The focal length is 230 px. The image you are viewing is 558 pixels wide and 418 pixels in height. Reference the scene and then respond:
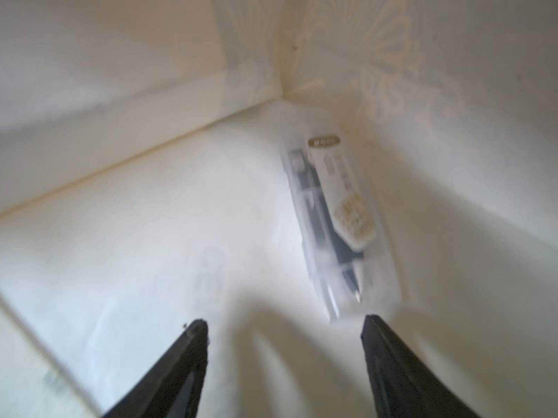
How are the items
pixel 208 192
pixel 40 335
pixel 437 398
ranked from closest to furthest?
pixel 437 398 → pixel 40 335 → pixel 208 192

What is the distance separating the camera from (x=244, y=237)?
14.3 cm

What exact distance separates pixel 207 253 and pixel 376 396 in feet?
0.333

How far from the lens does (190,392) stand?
9.3 cm

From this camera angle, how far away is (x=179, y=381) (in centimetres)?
8.4

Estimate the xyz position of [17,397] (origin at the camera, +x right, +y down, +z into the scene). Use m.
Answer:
(-0.103, 0.069, 0.095)

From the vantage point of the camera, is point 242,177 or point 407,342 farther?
point 242,177

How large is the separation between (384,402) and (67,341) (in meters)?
0.131

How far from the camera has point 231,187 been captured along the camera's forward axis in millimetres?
154

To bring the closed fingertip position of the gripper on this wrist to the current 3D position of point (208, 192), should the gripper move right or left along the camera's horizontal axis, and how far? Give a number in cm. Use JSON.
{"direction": "left", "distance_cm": 4.7}

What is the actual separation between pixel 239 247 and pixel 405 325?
0.327 ft

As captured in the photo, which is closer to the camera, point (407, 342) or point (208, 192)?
point (407, 342)

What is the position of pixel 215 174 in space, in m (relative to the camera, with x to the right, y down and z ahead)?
(-0.043, -0.022, 0.158)

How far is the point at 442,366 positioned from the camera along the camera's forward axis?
11.5 cm

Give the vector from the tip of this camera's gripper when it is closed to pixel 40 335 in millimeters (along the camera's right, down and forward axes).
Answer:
(-105, 1, 7)

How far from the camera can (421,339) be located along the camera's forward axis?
0.121m

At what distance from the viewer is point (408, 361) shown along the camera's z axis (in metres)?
0.073

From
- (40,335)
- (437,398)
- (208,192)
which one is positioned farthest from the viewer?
(208,192)

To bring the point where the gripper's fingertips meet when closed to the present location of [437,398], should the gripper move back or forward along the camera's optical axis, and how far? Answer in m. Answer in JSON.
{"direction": "back", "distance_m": 0.035}

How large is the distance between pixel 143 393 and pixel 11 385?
76 mm

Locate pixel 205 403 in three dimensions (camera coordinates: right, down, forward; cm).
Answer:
(-3.6, 8.8, 11.5)

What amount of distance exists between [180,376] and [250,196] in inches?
3.70

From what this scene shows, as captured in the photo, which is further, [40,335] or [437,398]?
[40,335]

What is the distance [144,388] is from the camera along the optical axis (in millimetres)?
70

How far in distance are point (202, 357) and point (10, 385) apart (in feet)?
0.246

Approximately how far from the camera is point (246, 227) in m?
0.145

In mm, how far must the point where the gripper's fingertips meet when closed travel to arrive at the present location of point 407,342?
72
